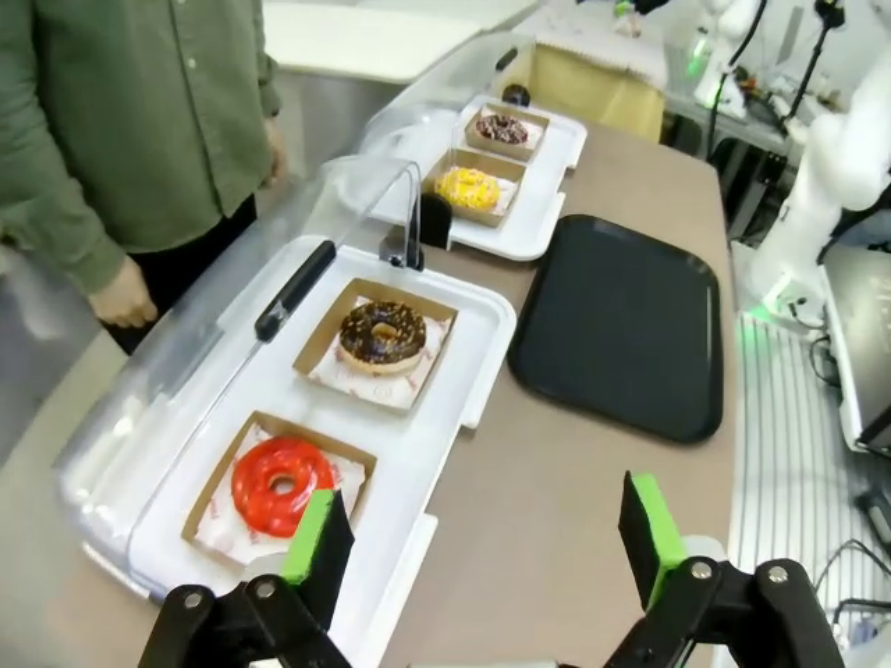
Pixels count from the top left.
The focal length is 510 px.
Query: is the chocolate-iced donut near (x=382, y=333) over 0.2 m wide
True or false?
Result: False.
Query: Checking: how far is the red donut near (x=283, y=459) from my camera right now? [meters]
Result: 0.418 m.
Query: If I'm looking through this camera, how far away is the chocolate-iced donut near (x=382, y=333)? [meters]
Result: 0.528 m.
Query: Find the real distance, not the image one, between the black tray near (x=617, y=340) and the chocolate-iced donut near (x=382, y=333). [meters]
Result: 0.286 m.
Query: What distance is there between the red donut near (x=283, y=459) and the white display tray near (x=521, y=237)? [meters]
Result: 0.447 m.
